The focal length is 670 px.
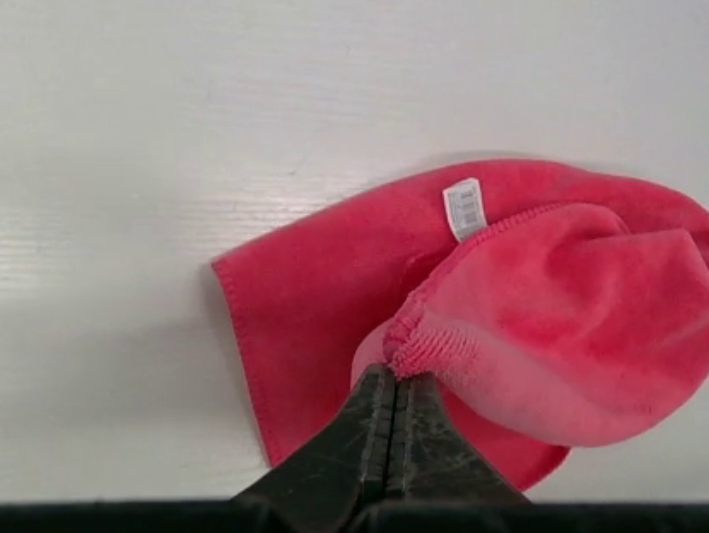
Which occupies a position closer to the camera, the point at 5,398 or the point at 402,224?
the point at 5,398

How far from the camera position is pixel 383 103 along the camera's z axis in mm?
330

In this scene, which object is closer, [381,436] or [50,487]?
[381,436]

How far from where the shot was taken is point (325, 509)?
7.2 cm

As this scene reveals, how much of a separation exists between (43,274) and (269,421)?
108mm

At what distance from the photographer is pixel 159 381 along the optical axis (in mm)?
286

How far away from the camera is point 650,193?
0.36 meters

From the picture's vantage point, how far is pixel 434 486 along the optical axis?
79 mm

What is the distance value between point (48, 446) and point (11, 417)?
0.058 ft

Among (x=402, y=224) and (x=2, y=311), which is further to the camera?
(x=402, y=224)

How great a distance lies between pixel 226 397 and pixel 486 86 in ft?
0.67

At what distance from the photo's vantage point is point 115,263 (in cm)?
28.2

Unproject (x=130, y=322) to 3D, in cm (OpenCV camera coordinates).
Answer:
(-9.1, 2.3, 28.3)

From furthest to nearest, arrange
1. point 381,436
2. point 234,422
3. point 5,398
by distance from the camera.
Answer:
point 234,422, point 5,398, point 381,436

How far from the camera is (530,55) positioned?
14.38 inches

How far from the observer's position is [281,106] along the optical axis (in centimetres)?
31.1

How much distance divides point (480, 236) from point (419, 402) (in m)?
0.21

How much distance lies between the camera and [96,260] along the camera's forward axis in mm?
279

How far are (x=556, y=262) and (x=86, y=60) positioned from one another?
22.1cm

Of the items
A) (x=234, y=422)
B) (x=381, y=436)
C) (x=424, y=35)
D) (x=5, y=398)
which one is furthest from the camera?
(x=424, y=35)

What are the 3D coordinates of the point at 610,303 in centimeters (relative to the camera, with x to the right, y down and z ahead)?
(12.3, 1.7, 31.0)

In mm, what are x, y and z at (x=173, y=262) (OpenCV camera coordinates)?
(-75, -1, 291)

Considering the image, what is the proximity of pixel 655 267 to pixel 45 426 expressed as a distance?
28.2 centimetres
